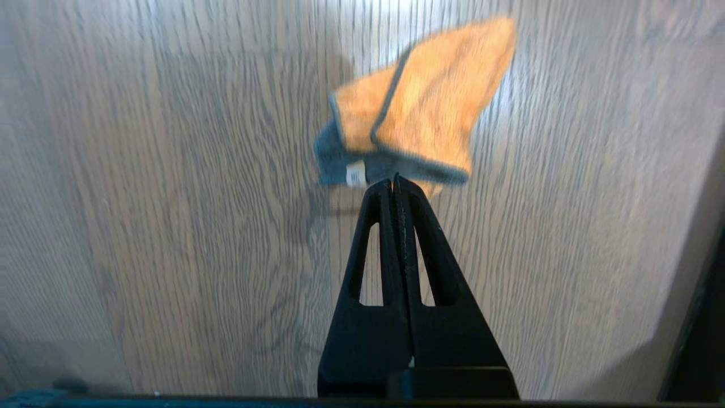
Operator: Is the cloth @ (419, 113) less than 430 millimeters from the camera? Format: JSON
Robot: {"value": true}
Operator: So how far away from us is the spot at pixel (306, 260) in this picture in millimetres? Format: JSON
Robot: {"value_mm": 373}
Operator: depth of the spot at pixel (649, 387)
(Unit: millimetres) Format: JSON
Robot: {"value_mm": 426}
Operator: Out of the spot at pixel (523, 350) and the spot at pixel (547, 195), which one is the farther away? Format: JSON
Robot: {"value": "spot at pixel (523, 350)"}
Operator: Estimate, in the real 3D scene, the distance from the spot at pixel (547, 195) to the cloth @ (419, 113). (Unit: millimetres) Format: JSON
Robot: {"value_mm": 164}
Operator: distance from camera to the spot at pixel (39, 121) in millimetres? Format: JSON
Robot: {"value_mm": 328}
